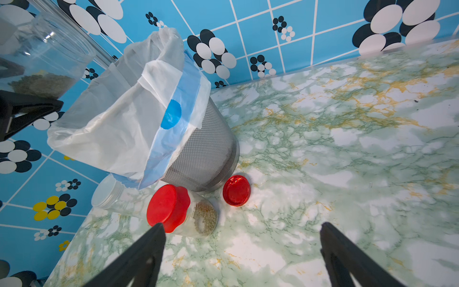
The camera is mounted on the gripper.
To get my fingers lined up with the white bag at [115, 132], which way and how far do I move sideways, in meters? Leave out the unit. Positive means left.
0.151
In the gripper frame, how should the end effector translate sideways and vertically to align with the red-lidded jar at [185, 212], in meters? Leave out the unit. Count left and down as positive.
0.091, 0.134
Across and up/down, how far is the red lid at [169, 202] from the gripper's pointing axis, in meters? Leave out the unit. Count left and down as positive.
0.114, 0.114
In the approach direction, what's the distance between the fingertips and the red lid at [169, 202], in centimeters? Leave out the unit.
12.8
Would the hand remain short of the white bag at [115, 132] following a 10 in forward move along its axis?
No
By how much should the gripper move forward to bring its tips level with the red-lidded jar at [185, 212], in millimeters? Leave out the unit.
127
